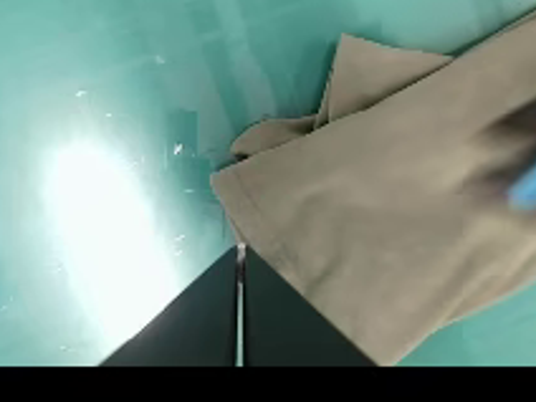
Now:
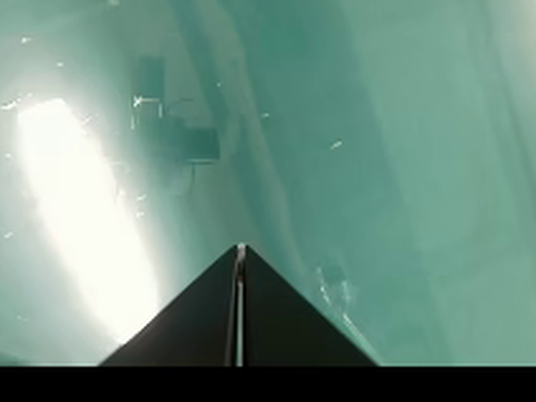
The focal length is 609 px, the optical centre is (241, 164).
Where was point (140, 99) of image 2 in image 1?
[180, 147]
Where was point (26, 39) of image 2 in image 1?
[81, 92]
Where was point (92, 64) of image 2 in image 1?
[135, 113]
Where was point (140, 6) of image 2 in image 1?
[180, 62]
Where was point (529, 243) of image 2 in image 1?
out of view
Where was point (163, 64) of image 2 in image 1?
[199, 114]
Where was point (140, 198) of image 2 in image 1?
[178, 238]
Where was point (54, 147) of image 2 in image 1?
[98, 188]
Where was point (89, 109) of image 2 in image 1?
[131, 154]
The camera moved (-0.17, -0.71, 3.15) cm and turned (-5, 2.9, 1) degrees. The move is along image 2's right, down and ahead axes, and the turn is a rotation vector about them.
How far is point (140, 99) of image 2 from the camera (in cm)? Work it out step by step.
In image 1: (180, 147)
Lens distortion: small
Corrected for the turn = (180, 147) rotated by (5, -2.9, -1) degrees = (147, 95)
Disparity in x = 147 - 140 = 7 px, too small to triangulate
Depth ≈ 39.0 cm
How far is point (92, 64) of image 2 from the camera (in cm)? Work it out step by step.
In image 1: (135, 113)
Lens distortion: small
Corrected for the turn = (135, 113) rotated by (5, -2.9, -1) degrees = (100, 60)
Disparity in x = 100 - 92 = 8 px, too small to triangulate
Depth ≈ 38.3 cm
